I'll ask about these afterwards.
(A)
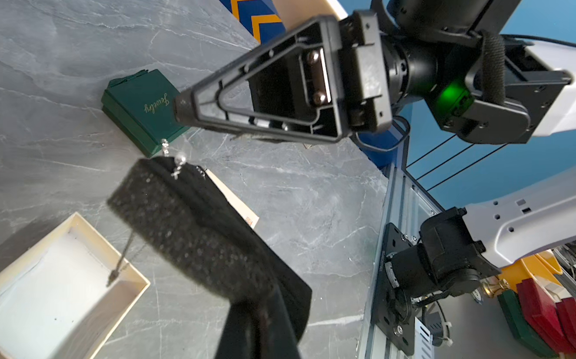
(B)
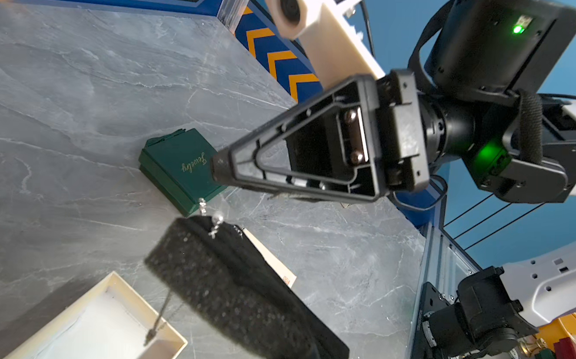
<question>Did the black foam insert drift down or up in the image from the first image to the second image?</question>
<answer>Down.</answer>
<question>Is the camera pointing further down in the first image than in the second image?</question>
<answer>Yes.</answer>
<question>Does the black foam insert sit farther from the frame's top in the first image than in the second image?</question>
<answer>No.</answer>
